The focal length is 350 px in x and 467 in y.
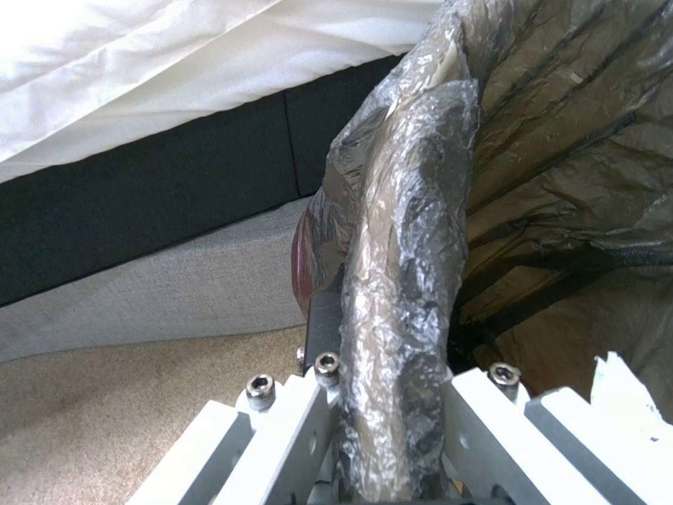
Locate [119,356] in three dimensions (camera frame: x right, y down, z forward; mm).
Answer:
(-353, 127, 556)

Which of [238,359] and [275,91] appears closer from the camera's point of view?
[275,91]

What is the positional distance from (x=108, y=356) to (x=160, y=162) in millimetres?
309

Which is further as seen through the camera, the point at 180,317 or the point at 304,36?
the point at 180,317

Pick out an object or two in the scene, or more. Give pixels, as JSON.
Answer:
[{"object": "bag liner", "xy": [407, 265]}]

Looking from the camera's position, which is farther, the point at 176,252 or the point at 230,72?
the point at 176,252

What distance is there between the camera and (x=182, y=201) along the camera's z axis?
1.429 ft

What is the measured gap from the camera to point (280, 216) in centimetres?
49.6

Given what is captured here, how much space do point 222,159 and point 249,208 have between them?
0.067 meters

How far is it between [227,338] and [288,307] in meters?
0.111

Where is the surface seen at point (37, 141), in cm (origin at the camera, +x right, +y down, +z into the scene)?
(-27.2, -7.6, 31.0)

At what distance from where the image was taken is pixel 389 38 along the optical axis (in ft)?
1.201

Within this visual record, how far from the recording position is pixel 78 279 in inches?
18.44

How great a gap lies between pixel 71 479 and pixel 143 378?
0.415 ft

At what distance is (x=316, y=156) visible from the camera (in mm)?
463

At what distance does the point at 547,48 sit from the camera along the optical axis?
155mm

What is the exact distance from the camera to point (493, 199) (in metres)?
0.224

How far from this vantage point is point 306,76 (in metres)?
0.375
